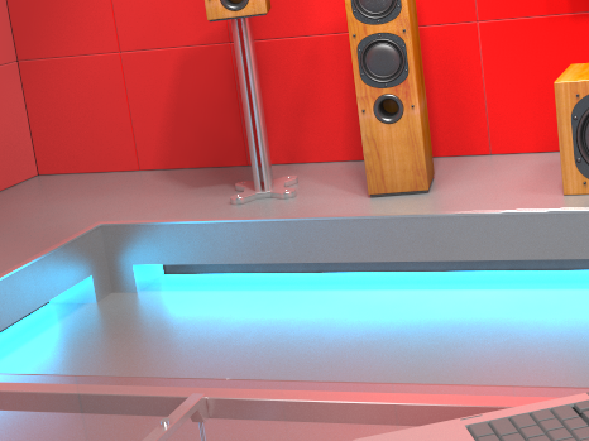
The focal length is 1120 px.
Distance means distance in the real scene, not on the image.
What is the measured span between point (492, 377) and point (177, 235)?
1.37m

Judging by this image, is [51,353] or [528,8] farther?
[528,8]

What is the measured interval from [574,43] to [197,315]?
162 centimetres

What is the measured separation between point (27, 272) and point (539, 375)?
1.63 m

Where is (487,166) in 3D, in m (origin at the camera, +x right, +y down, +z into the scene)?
(0.69, -0.19, 3.97)

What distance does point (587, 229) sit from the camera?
10.7ft

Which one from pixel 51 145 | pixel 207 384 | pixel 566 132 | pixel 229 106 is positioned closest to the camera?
pixel 207 384

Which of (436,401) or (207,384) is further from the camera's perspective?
(207,384)

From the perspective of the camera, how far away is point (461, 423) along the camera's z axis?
1019 millimetres

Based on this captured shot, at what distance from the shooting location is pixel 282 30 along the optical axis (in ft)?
14.1

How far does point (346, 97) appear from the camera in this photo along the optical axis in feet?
14.1

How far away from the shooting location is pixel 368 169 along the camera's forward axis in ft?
12.2

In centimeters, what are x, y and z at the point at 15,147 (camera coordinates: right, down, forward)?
(-117, -31, 479)

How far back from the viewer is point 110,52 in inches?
182

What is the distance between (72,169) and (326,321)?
187 centimetres

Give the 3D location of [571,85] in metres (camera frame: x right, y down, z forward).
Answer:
(0.84, -0.41, 3.34)

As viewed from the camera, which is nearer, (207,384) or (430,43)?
(207,384)

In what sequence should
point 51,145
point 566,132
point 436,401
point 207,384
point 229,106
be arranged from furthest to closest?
point 51,145
point 229,106
point 566,132
point 207,384
point 436,401

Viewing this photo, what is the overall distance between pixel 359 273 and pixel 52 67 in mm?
1760

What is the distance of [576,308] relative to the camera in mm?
3201

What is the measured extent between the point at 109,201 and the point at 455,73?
4.51 ft

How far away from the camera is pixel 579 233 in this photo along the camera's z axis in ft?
10.8

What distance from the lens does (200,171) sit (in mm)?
4562
